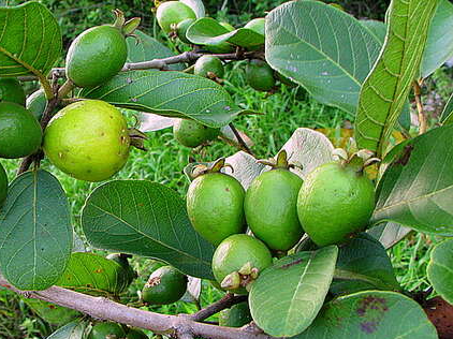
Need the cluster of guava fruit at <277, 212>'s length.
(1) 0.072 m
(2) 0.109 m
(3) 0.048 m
1
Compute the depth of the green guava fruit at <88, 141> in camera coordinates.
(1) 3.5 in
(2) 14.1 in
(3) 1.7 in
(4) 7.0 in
2
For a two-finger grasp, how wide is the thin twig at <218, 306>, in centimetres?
0.4 cm.
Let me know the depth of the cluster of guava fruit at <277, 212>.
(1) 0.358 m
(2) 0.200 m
1
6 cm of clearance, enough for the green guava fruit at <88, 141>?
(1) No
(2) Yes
2
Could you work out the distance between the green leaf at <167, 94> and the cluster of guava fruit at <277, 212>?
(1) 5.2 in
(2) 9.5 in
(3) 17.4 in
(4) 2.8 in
4
